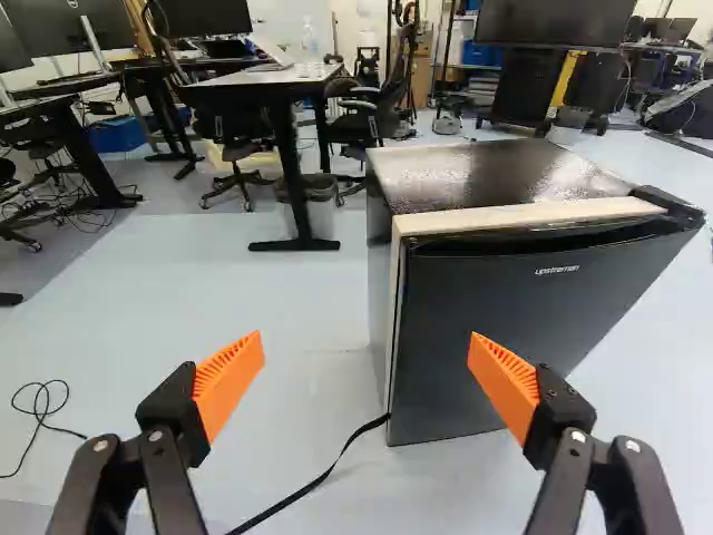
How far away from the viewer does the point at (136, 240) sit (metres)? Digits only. 1.73
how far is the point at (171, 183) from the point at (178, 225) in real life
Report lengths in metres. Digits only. 0.89
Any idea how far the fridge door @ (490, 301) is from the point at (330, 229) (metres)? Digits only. 1.31
